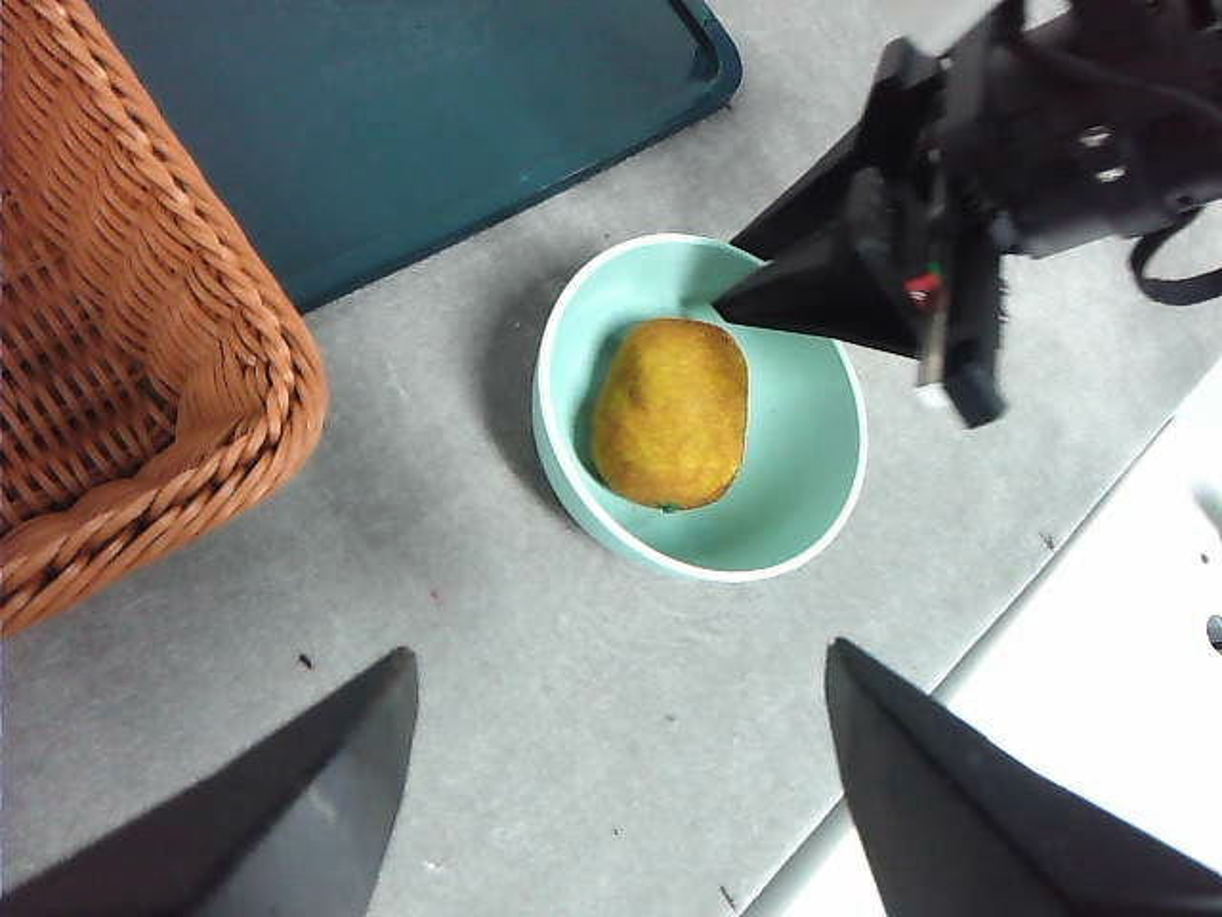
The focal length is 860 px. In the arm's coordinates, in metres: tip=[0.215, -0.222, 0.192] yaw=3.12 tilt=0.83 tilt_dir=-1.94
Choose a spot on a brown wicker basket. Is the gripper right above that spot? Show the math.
Brown wicker basket: pixel (163, 396)
Spot straight below the gripper: (439, 760)
Gap right in the image ≈ -0.093 m
Gap up in the image ≈ 0.099 m
Image right, in the arm's axes = (cos(yaw), sin(yaw)) = (cos(3.12), sin(3.12)) = (-1.000, 0.022)
Image up, in the arm's axes = (-sin(yaw), cos(yaw)) = (-0.022, -1.000)
Move = gap right × image right + gap up × image up = -0.093 × (-1.000, 0.022) + 0.099 × (-0.022, -1.000) = (0.091, -0.101) m
Target = tip + move = (0.215, -0.222) + (0.091, -0.101) = (0.306, -0.323) m
Length of the move = √(0.091² + (-0.101)²) = 0.136 m
Lined up (within 0.02 m)? 0.136 ≥ 0.02, so no
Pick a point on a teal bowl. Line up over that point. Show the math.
Teal bowl: pixel (791, 497)
Spot straight below the gripper: (439, 760)
Gap right in the image ≈ 0.112 m
Gap up in the image ≈ 0.088 m
Image right, in the arm's axes = (cos(yaw), sin(yaw)) = (cos(3.12), sin(3.12)) = (-1.000, 0.022)
Image up, in the arm's axes = (-sin(yaw), cos(yaw)) = (-0.022, -1.000)
Move = gap right × image right + gap up × image up = 0.112 × (-1.000, 0.022) + 0.088 × (-0.022, -1.000) = (-0.114, -0.086) m
Target = tip + move = (0.215, -0.222) + (-0.114, -0.086) = (0.101, -0.308) m
Length of the move = √((-0.114)² + (-0.086)²) = 0.143 m
Lined up already (within 0.02 m)? 0.143 ≥ 0.02, so no
